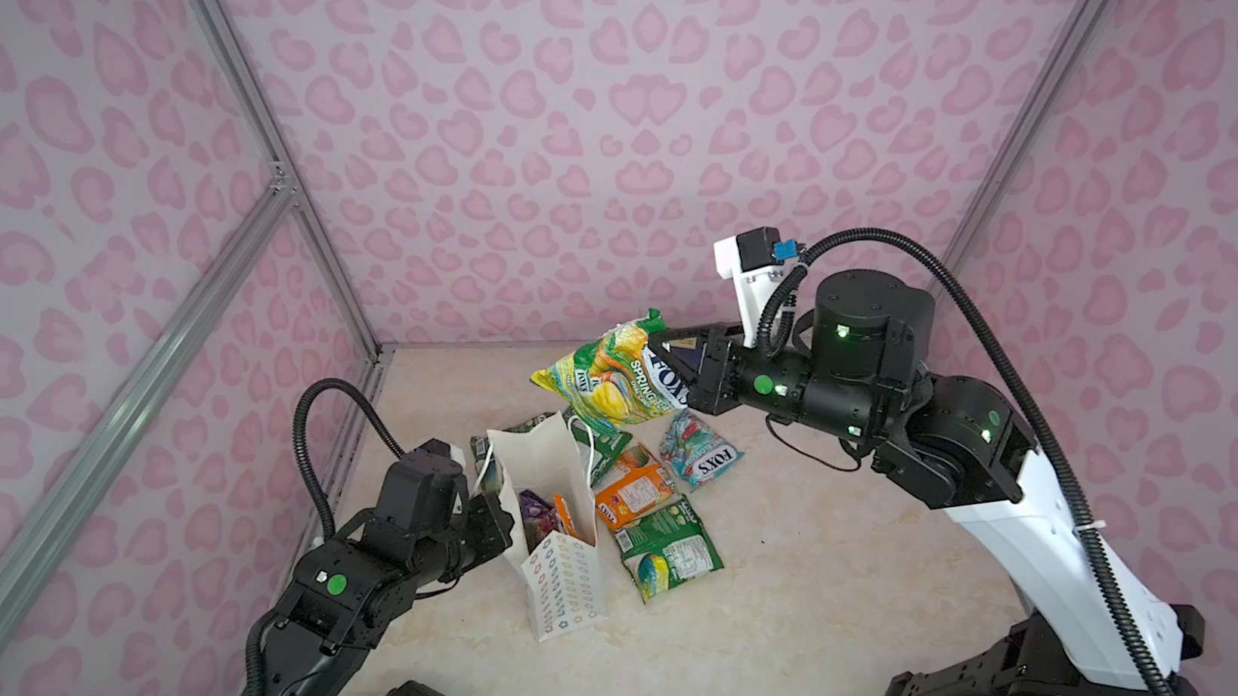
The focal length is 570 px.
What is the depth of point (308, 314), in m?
1.040
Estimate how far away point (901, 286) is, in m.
0.368
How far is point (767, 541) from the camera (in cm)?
94.4
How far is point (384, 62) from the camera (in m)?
0.840
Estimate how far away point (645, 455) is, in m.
1.032
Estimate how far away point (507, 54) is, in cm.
83.8
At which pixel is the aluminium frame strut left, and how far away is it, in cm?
(274, 193), 90.2 cm
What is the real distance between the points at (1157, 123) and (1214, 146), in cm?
8.8
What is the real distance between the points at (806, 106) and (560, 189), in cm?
42.3
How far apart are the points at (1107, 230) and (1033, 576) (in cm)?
66.4
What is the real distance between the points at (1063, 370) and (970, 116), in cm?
42.8
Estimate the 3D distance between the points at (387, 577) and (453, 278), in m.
0.786
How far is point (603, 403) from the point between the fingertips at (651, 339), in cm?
8.8
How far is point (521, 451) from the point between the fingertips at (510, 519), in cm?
10.8
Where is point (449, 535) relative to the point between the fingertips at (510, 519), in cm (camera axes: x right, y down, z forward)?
-3.4, -1.7, -14.5
